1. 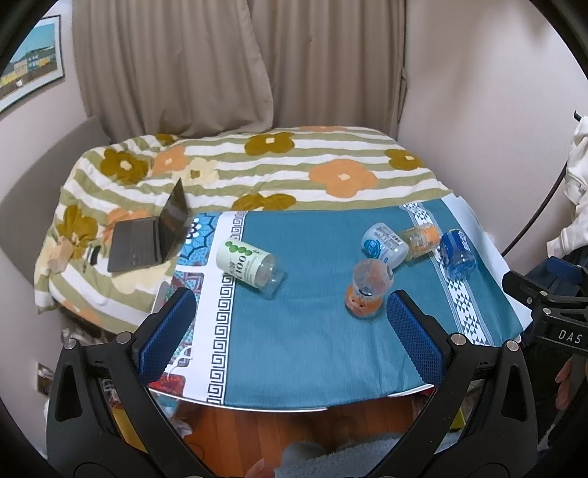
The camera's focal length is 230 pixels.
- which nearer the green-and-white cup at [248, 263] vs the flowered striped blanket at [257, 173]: The green-and-white cup
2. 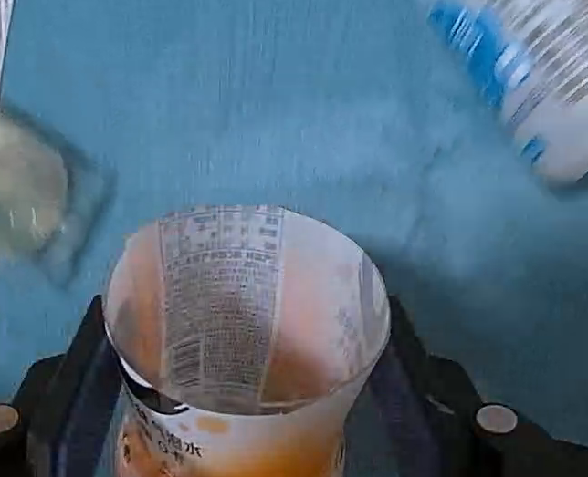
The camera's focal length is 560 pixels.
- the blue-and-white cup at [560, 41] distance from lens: 0.127 meters
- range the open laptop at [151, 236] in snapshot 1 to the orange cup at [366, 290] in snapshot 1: 0.778 meters
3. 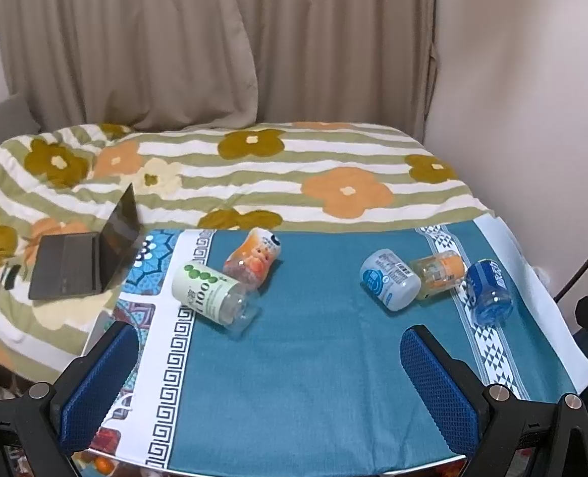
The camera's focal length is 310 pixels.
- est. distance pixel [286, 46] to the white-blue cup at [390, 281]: 1.282 meters
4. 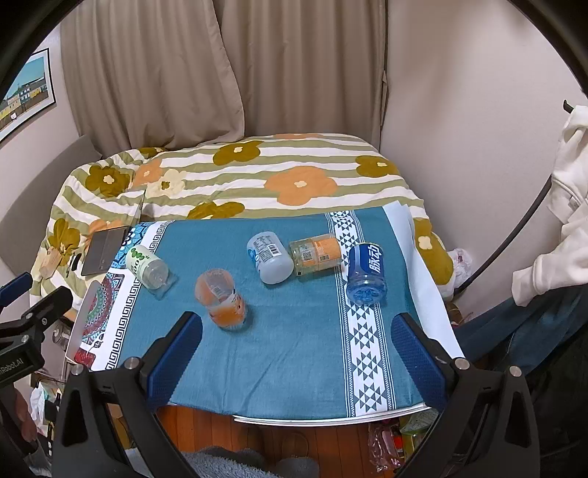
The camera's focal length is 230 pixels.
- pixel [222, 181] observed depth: 0.942 meters
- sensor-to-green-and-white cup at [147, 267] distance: 0.344 meters
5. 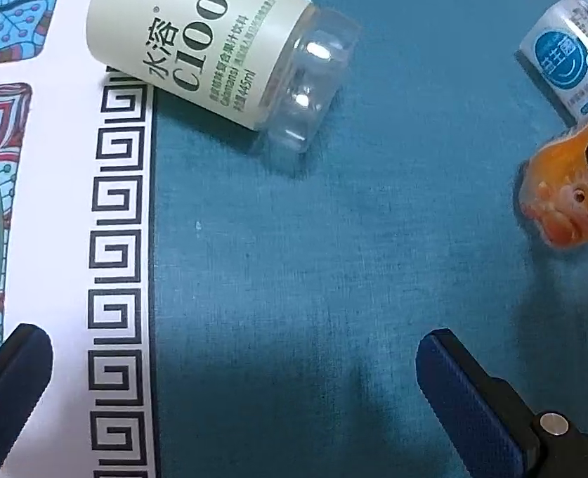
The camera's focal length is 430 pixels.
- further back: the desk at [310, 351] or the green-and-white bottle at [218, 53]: The desk
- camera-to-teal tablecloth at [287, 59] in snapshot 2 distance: 0.218 meters
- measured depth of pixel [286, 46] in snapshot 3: 1.251 meters
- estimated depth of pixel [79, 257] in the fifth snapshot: 0.162 meters
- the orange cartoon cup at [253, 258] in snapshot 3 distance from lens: 0.422 meters
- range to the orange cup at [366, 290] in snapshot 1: 0.278 meters
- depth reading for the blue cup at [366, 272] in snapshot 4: 0.325 meters
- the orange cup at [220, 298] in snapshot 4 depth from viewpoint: 0.273 meters
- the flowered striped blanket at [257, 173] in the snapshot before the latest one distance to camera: 0.963 meters
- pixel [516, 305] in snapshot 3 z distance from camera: 0.419 meters
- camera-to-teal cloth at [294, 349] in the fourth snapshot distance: 0.312 meters
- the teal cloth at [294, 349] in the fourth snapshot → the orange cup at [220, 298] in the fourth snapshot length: 0.132 meters
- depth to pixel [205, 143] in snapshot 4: 1.262 meters
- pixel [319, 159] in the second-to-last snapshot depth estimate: 1.031 meters
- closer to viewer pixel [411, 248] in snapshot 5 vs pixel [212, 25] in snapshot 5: Pixel [212, 25] in snapshot 5
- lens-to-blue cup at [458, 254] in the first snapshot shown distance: 0.345 meters
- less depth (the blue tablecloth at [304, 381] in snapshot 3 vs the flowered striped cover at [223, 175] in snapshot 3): The blue tablecloth
